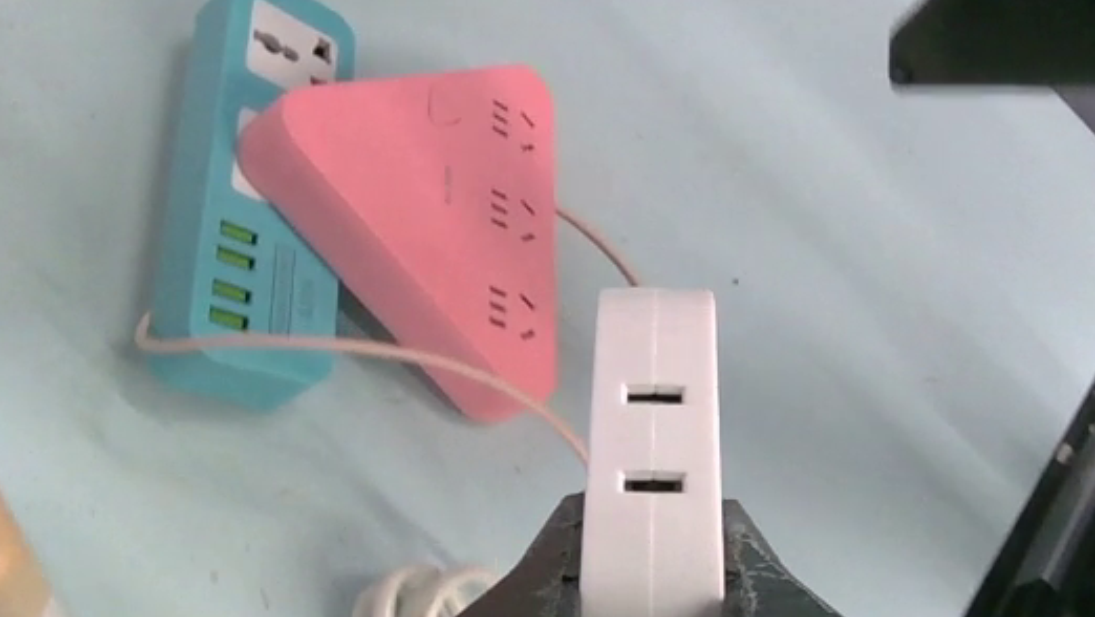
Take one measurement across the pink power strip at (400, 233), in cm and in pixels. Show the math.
Physical size ~ 9.7 cm
Edges: (304, 235), (555, 232)
Apparent size = sqrt((555 - 304)**2 + (235 - 232)**2) = 251 px
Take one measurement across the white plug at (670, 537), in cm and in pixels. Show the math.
Physical size ~ 1.6 cm
Edges: (582, 537), (722, 537)
Apparent size = 722 - 582 = 140 px
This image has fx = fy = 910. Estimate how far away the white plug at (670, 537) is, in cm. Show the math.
Distance = focal length * physical size / apparent size = 910 * 1.6 / 140 = 10.4 cm
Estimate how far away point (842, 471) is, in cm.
42.4
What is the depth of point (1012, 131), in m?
0.583
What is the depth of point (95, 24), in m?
0.345
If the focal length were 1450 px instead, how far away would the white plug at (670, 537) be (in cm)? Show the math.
Distance = focal length * physical size / apparent size = 1450 * 1.6 / 140 = 16.6 cm
